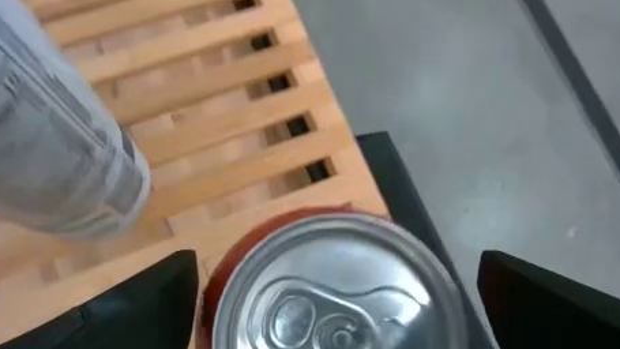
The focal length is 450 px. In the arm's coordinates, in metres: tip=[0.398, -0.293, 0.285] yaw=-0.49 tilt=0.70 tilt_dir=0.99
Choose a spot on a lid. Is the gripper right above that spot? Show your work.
Lid: pixel (337, 325)
Where the gripper would land: (350, 272)
Gap right in the image ≈ -0.008 m
Gap up in the image ≈ -0.015 m
Image right, in the arm's axes = (cos(yaw), sin(yaw)) = (cos(-0.49), sin(-0.49)) = (0.882, -0.471)
Image up, in the arm's axes = (-sin(yaw), cos(yaw)) = (0.471, 0.882)
Move = gap right × image right + gap up × image up = -0.008 × (0.882, -0.471) + (-0.015) × (0.471, 0.882) = (-0.014, -0.009) m
New position = tip + move = (0.398, -0.293) + (-0.014, -0.009) = (0.384, -0.302) m
Length of the move = √((-0.014)² + (-0.009)²) = 0.017 m
Lined up (within 0.02 m)? 0.017 < 0.02, so yes
